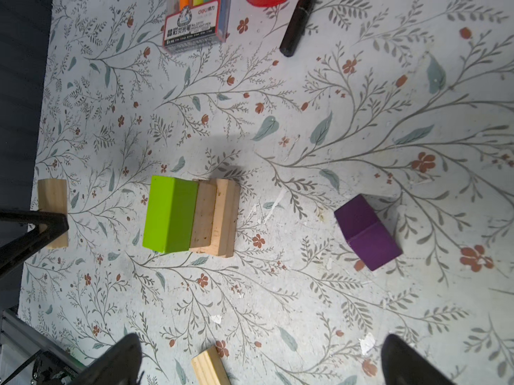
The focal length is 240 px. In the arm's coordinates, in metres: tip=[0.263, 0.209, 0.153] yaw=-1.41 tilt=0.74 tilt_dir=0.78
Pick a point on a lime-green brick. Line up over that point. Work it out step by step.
Lime-green brick: at (172, 197)
Spot straight below the gripper: (333, 285)
Error right in the image ≈ -0.110 m
Error up in the image ≈ 0.072 m
Image right, in the arm's axes = (cos(yaw), sin(yaw)) = (cos(-1.41), sin(-1.41)) = (0.160, -0.987)
Image up, in the arm's axes = (-sin(yaw), cos(yaw)) = (0.987, 0.160)
Move = error right × image right + error up × image up = -0.110 × (0.160, -0.987) + 0.072 × (0.987, 0.160) = (0.053, 0.120) m
Goal = tip + move = (0.263, 0.209) + (0.053, 0.120) = (0.316, 0.329) m
Distance to move = √(0.053² + 0.120²) = 0.131 m
Lined up already (within 0.02 m)? 0.131 ≥ 0.02, so no
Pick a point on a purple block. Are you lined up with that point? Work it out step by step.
Purple block: at (373, 245)
Spot straight below the gripper: (333, 285)
Error right in the image ≈ 0.036 m
Error up in the image ≈ 0.035 m
Image right, in the arm's axes = (cos(yaw), sin(yaw)) = (cos(-1.41), sin(-1.41)) = (0.160, -0.987)
Image up, in the arm's axes = (-sin(yaw), cos(yaw)) = (0.987, 0.160)
Move = error right × image right + error up × image up = 0.036 × (0.160, -0.987) + 0.035 × (0.987, 0.160) = (0.040, -0.030) m
Goal = tip + move = (0.263, 0.209) + (0.040, -0.030) = (0.303, 0.179) m
Distance to move = √(0.040² + (-0.030)²) = 0.050 m
Lined up (within 0.02 m)? 0.050 ≥ 0.02, so no
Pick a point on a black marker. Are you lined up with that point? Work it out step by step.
Black marker: at (299, 25)
Spot straight below the gripper: (333, 285)
Error right in the image ≈ -0.020 m
Error up in the image ≈ 0.236 m
Image right, in the arm's axes = (cos(yaw), sin(yaw)) = (cos(-1.41), sin(-1.41)) = (0.160, -0.987)
Image up, in the arm's axes = (-sin(yaw), cos(yaw)) = (0.987, 0.160)
Move = error right × image right + error up × image up = -0.020 × (0.160, -0.987) + 0.236 × (0.987, 0.160) = (0.230, 0.058) m
Goal = tip + move = (0.263, 0.209) + (0.230, 0.058) = (0.493, 0.267) m
Distance to move = √(0.230² + 0.058²) = 0.237 m
Lined up (within 0.02 m)? 0.237 ≥ 0.02, so no
